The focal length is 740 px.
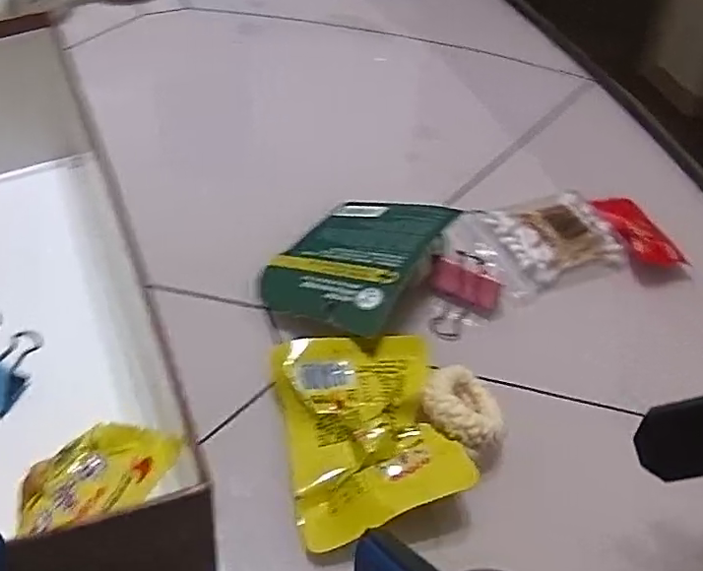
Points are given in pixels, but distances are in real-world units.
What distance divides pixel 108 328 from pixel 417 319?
17.1 centimetres

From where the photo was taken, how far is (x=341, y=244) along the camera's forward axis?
422mm

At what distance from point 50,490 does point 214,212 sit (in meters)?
0.237

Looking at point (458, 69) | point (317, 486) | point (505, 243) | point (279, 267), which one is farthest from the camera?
point (458, 69)

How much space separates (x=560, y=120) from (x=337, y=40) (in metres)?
0.207

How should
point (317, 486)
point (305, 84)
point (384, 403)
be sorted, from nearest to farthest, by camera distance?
point (317, 486) < point (384, 403) < point (305, 84)

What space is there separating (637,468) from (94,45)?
1.773 ft

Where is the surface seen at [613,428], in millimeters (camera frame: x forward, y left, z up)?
(382, -147, -74)

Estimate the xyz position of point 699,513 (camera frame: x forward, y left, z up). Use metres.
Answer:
(0.351, -0.194, -0.114)

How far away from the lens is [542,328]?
0.424 meters

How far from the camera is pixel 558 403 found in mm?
388

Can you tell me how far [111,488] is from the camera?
253 millimetres

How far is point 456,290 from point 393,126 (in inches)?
7.01

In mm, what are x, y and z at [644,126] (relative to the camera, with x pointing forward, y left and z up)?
(617, -269, 145)

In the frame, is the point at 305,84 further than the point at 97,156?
Yes

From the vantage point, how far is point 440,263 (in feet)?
1.379

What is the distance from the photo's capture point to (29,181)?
45.5 centimetres

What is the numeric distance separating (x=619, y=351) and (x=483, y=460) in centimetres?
12.5

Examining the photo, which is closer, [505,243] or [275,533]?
[275,533]

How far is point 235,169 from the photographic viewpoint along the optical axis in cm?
49.0

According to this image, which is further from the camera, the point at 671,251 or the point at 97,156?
the point at 671,251

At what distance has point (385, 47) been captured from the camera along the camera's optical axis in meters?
0.637

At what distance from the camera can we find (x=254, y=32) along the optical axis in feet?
2.076
